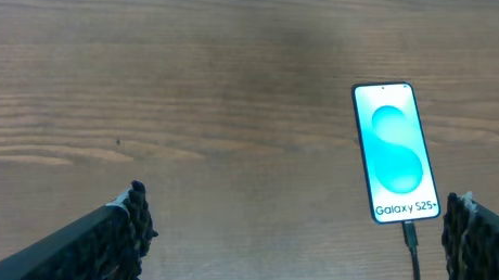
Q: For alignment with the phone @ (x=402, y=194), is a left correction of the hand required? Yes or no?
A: No.
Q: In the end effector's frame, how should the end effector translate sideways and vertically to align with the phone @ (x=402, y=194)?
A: 11.0cm to the right, then 19.4cm down.
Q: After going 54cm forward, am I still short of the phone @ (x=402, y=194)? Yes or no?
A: No.
